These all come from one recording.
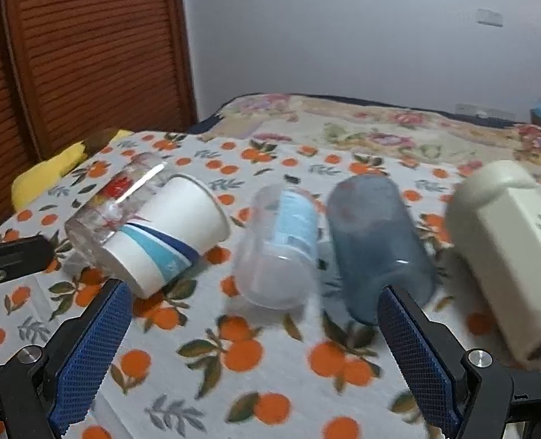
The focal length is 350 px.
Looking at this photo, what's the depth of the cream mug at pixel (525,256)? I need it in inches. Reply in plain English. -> The camera sees the cream mug at pixel (525,256) at a depth of 7.1 in.
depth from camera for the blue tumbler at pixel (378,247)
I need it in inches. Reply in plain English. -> The distance between the lens and the blue tumbler at pixel (378,247) is 8.3 in.
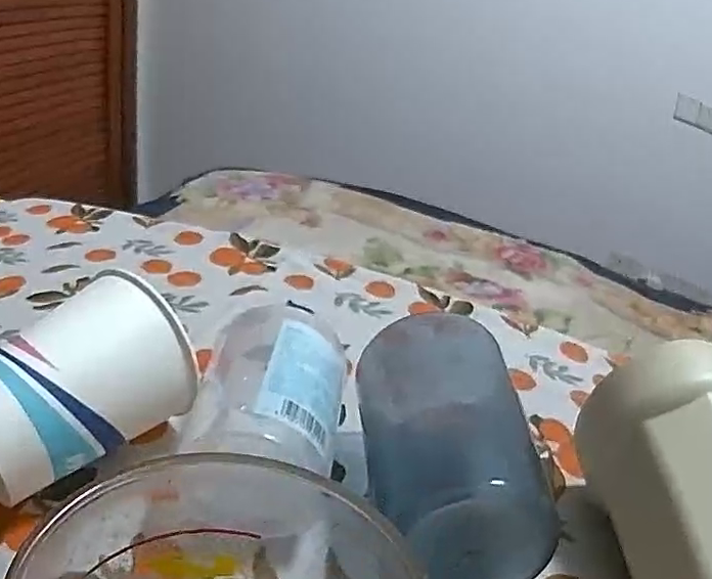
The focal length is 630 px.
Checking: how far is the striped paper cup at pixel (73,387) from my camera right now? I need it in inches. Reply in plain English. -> The striped paper cup at pixel (73,387) appears at a camera distance of 7.9 in.
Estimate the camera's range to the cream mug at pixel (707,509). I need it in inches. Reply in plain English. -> Relative to the camera, the cream mug at pixel (707,509) sits at a depth of 7.3 in.
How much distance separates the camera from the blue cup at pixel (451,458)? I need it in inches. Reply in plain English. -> In camera coordinates, the blue cup at pixel (451,458) has a depth of 7.7 in.
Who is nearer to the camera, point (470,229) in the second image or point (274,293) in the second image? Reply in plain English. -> Between point (470,229) in the second image and point (274,293) in the second image, the one that comes first in depth is point (274,293) in the second image.
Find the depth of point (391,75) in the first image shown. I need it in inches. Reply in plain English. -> Along the camera's viewing axis, point (391,75) in the first image shown is 77.3 in out.
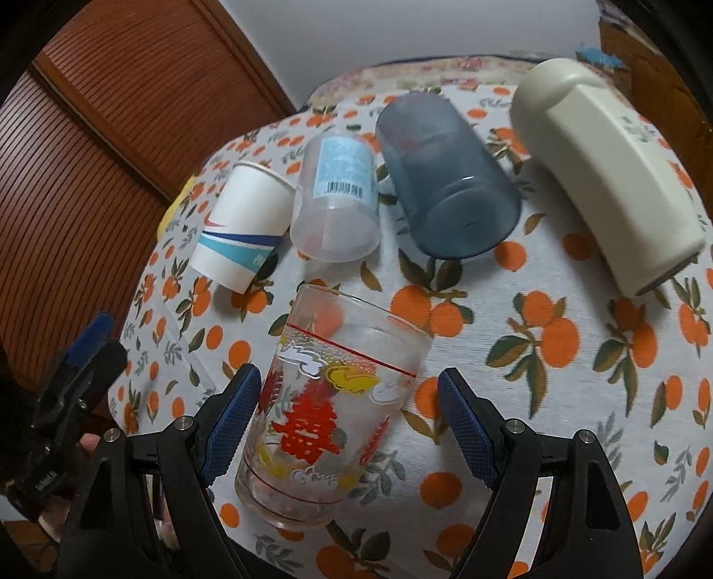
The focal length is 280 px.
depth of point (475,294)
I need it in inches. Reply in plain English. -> The camera sees point (475,294) at a depth of 5.7 in.
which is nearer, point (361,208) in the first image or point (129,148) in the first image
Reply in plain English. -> Of point (361,208) in the first image and point (129,148) in the first image, the camera is closer to point (361,208) in the first image.
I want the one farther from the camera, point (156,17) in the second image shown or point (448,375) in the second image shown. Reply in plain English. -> Given point (156,17) in the second image shown and point (448,375) in the second image shown, the farther one from the lens is point (156,17) in the second image shown.
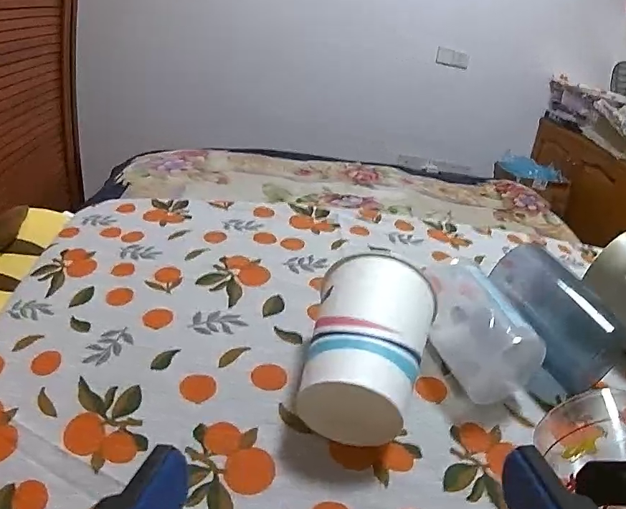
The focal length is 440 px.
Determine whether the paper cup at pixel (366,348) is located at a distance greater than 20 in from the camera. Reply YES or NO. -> NO
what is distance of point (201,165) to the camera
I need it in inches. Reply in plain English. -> From the look of it, point (201,165) is 50.5 in from the camera.
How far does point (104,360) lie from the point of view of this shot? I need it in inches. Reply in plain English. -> The distance from the camera to point (104,360) is 9.4 in.
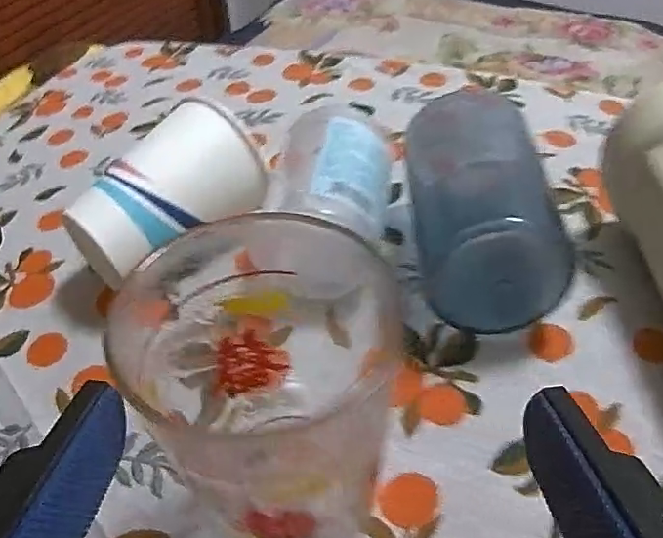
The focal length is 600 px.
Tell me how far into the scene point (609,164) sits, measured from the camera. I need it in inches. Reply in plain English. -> From the viewpoint of this photo, point (609,164) is 10.3 in away.
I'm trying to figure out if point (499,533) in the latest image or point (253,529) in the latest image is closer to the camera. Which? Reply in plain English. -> Of point (499,533) in the latest image and point (253,529) in the latest image, nearest the camera position is point (253,529) in the latest image.
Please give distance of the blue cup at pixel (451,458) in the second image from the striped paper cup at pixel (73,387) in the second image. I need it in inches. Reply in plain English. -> The segment joining the blue cup at pixel (451,458) in the second image and the striped paper cup at pixel (73,387) in the second image has a length of 5.2 in.
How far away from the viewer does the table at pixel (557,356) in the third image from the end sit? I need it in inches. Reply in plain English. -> In camera coordinates, the table at pixel (557,356) in the third image from the end has a depth of 4.4 in.
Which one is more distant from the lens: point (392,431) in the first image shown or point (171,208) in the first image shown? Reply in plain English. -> Of point (392,431) in the first image shown and point (171,208) in the first image shown, the more distant from the viewpoint is point (171,208) in the first image shown.
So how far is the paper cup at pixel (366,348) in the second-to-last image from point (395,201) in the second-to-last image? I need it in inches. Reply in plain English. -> The direct distance between the paper cup at pixel (366,348) in the second-to-last image and point (395,201) in the second-to-last image works out to 43.8 in.
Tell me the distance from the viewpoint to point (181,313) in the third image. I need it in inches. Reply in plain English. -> From where the picture was taken, point (181,313) in the third image is about 9.5 in away.
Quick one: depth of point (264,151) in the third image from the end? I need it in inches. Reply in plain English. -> Seen from the camera, point (264,151) in the third image from the end lies at a depth of 12.6 in.
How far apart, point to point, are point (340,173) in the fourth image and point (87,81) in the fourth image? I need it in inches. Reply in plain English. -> As the crow flies, point (340,173) in the fourth image to point (87,81) in the fourth image is 59.8 in.
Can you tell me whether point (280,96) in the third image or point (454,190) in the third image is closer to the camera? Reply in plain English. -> From the camera's viewpoint, the closer of point (280,96) in the third image and point (454,190) in the third image is point (454,190) in the third image.
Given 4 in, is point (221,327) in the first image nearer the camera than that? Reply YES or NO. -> NO
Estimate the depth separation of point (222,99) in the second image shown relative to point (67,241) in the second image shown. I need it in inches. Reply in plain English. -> The depth offset of point (222,99) in the second image shown relative to point (67,241) in the second image shown is 74.1 in.
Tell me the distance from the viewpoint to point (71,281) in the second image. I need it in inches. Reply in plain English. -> From the look of it, point (71,281) in the second image is 14.4 in from the camera.
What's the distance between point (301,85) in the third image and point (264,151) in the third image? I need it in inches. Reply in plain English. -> Point (301,85) in the third image and point (264,151) in the third image are 83.3 in apart.
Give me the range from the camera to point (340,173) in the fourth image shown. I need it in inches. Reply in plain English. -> The camera depth at point (340,173) in the fourth image shown is 55.5 in.
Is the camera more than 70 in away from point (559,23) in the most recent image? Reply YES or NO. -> NO
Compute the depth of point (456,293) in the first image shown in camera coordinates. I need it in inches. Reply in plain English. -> Relative to the camera, point (456,293) in the first image shown sits at a depth of 9.7 in.
